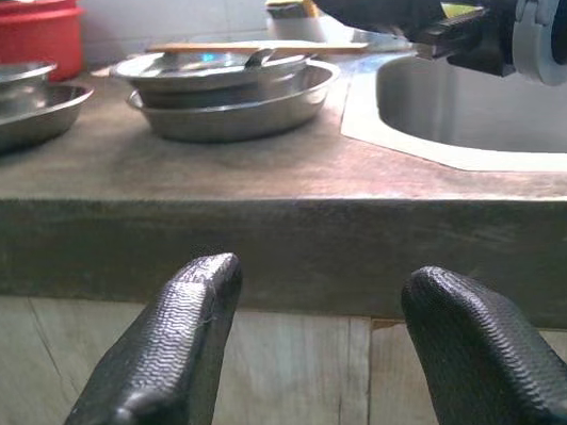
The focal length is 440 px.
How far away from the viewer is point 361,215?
216 mm

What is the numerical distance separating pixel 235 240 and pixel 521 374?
187mm

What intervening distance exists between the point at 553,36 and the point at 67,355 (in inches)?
15.29

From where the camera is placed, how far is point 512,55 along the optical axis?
7.09 inches

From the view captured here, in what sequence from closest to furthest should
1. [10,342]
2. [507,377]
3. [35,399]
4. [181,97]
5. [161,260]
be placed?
[507,377] → [161,260] → [181,97] → [10,342] → [35,399]

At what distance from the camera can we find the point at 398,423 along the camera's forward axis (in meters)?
0.322

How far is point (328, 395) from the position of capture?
320 millimetres

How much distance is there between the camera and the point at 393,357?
0.287 metres

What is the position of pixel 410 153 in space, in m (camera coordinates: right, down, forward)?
(0.078, -0.036, 0.264)

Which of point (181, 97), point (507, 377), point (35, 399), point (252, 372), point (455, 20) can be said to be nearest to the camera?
point (507, 377)

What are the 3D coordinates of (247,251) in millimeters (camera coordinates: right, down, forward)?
(-20, 22, 240)

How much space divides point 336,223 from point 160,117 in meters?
0.160

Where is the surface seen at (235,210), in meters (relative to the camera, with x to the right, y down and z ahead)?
(-0.026, -0.001, 0.229)

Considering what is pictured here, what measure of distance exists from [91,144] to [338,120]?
195 mm

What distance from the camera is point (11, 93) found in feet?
1.160

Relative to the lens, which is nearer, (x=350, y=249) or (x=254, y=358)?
(x=350, y=249)

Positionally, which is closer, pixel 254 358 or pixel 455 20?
pixel 455 20

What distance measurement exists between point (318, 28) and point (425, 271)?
0.567 m

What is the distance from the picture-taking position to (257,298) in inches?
10.02

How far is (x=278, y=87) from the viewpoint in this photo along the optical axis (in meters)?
0.302

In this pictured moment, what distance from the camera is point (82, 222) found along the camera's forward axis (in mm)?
254

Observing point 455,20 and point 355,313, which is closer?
point 455,20

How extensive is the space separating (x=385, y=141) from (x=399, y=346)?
13.7 cm
